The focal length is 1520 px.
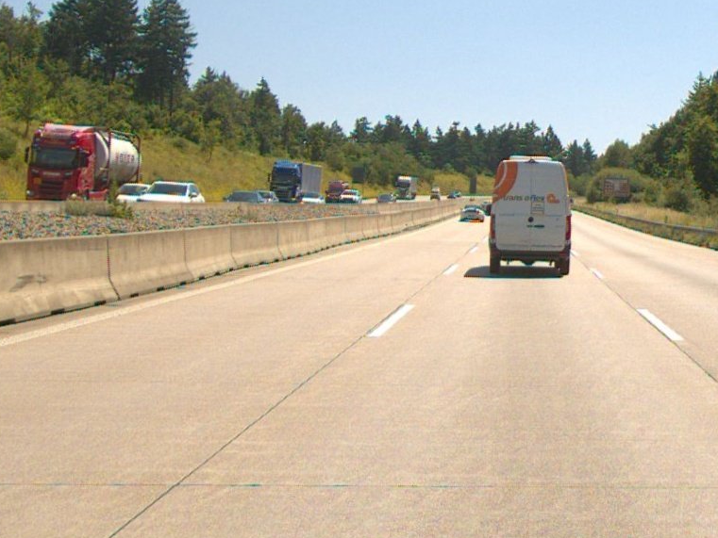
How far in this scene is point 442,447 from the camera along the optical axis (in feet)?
32.8

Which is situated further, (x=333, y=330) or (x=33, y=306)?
(x=33, y=306)

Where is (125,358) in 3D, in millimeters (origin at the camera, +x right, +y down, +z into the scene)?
(-2338, 856, 15974)

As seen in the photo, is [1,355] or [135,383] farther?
[1,355]

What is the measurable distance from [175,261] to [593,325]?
11.8m

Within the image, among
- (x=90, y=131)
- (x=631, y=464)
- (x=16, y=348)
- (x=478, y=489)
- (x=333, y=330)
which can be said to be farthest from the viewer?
(x=90, y=131)

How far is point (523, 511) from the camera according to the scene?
7.79 m

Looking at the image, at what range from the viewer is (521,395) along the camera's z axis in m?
12.7

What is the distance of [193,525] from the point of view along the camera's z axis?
7.68 m

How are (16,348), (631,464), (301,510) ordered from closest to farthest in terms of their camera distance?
(301,510) → (631,464) → (16,348)

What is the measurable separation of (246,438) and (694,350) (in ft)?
25.4

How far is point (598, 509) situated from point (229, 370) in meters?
7.38

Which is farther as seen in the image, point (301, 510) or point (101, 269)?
point (101, 269)

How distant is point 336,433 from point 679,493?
10.3 feet

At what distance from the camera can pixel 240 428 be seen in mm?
10871

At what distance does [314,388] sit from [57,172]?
63294mm

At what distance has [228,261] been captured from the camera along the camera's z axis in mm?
36273

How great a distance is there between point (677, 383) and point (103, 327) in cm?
874

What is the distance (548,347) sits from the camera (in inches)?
672

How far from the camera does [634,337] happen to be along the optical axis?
18.4 metres

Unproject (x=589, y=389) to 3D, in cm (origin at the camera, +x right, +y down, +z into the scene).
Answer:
(198, 100, 1312)

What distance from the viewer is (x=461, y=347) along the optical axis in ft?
56.3

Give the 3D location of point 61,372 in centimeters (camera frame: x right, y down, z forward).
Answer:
(-269, 90, 1455)
